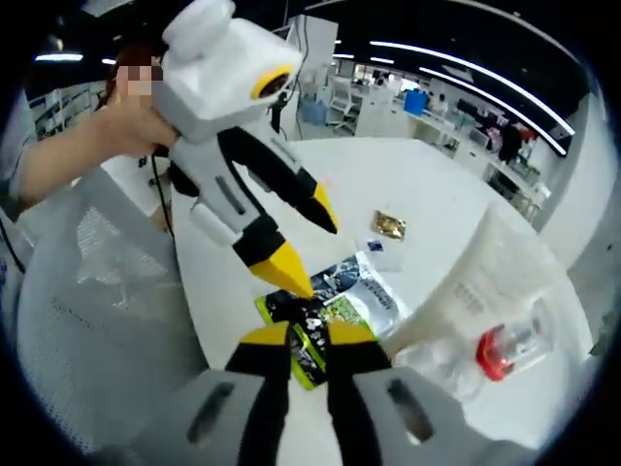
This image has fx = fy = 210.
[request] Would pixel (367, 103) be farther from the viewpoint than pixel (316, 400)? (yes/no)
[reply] yes
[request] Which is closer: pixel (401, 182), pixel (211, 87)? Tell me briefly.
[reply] Looking at pixel (401, 182) and pixel (211, 87), the camera sits closer to pixel (211, 87).
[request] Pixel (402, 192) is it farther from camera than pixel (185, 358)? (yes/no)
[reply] yes
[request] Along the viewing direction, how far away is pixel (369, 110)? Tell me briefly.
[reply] The distance between the lens and pixel (369, 110) is 248.5 cm.
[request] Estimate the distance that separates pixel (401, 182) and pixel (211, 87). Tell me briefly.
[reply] The segment joining pixel (401, 182) and pixel (211, 87) has a length of 50.8 cm.
